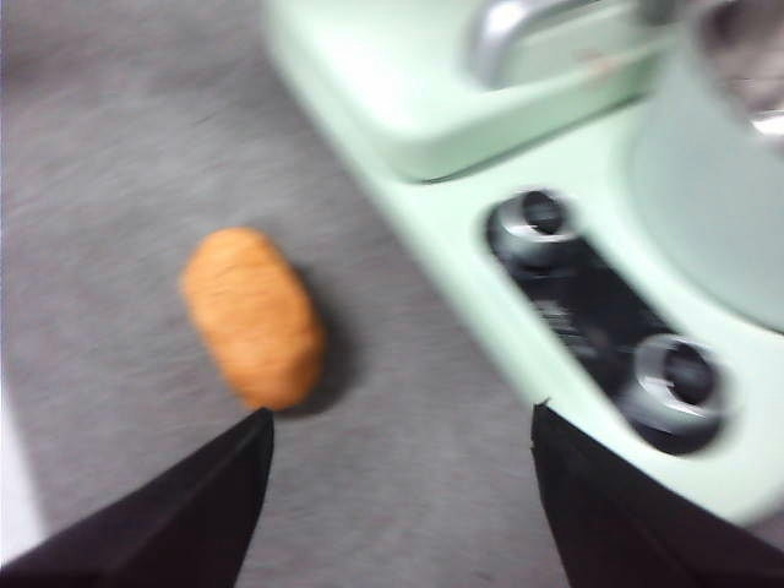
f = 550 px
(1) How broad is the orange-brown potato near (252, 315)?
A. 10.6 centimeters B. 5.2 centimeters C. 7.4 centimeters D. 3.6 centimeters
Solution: B
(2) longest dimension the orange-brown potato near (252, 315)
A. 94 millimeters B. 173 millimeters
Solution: A
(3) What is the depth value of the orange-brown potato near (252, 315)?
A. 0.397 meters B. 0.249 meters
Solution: B
